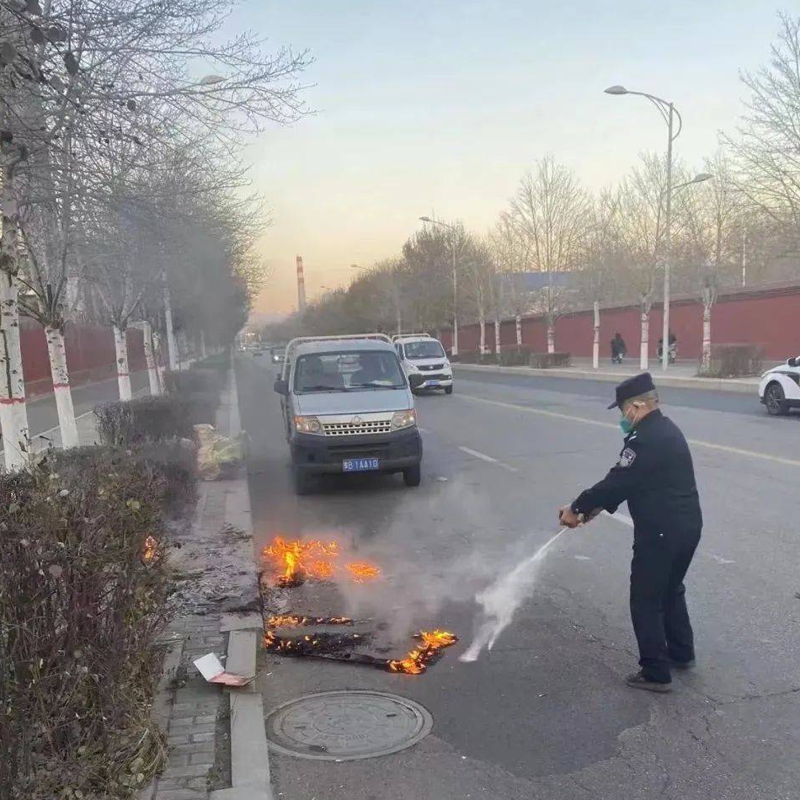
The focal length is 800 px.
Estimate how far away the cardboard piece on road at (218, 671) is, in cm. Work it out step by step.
Endpoints: (199, 657), (239, 687)
Real span ≈ 27.8 cm
Apparent span = √((239 - 199)² + (687 - 657)²) = 50 px
Distance = focal length × real span / apparent span = 800 × 27.8 / 50 = 444.8 cm
